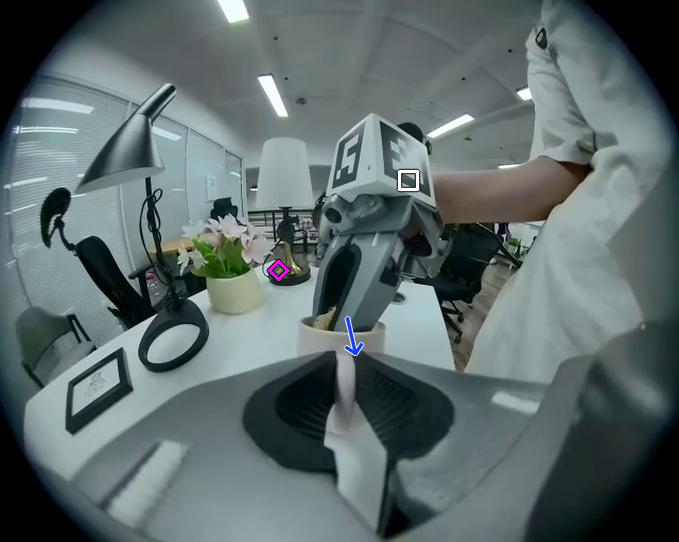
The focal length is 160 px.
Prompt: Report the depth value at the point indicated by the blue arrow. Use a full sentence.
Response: The point indicated by the blue arrow appears at a camera distance of 10.4 cm.

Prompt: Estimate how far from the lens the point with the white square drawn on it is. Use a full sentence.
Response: Along the camera's viewing axis, the point with the white square drawn on it is 10.1 cm out.

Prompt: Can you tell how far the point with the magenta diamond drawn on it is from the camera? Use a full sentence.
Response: The point with the magenta diamond drawn on it has a depth from the camera of 46.1 cm.

